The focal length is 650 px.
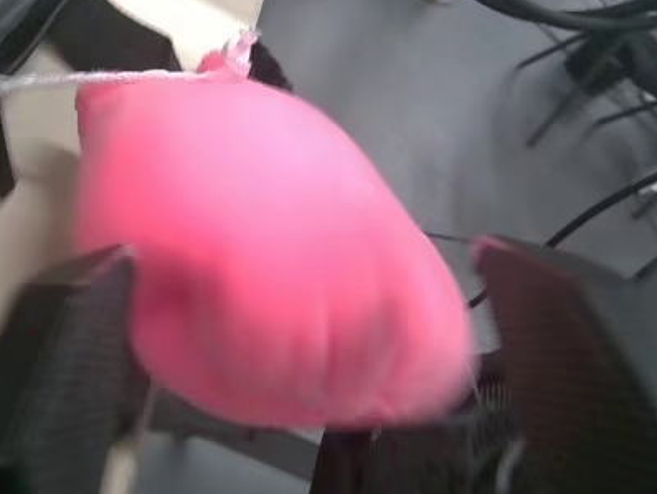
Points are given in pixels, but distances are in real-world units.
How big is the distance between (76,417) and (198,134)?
54 millimetres

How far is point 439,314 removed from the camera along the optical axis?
0.103 meters

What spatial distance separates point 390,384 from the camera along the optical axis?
0.103 metres

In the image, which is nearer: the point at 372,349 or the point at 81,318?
the point at 81,318

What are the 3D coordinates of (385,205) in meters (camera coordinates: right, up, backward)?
(0.010, 0.008, -0.119)

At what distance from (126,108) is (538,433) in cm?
8.4

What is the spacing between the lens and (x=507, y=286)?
0.307ft

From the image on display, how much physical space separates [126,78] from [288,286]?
56 mm

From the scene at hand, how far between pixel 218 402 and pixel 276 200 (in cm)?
3.3

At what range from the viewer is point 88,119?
0.117 meters

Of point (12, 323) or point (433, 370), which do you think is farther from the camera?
point (433, 370)

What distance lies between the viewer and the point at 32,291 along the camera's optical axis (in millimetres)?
73

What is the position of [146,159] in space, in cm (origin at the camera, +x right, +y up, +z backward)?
(-3.0, 1.4, -10.4)

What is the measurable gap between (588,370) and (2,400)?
0.197 ft

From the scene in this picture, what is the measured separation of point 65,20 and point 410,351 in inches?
5.94

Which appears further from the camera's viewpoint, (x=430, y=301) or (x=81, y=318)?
(x=430, y=301)

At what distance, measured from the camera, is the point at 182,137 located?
0.107 metres

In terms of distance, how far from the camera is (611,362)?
0.231ft

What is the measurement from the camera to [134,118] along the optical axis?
11.2cm

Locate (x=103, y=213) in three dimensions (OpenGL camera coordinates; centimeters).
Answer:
(-3.6, 0.5, -10.1)

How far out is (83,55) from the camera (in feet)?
0.610
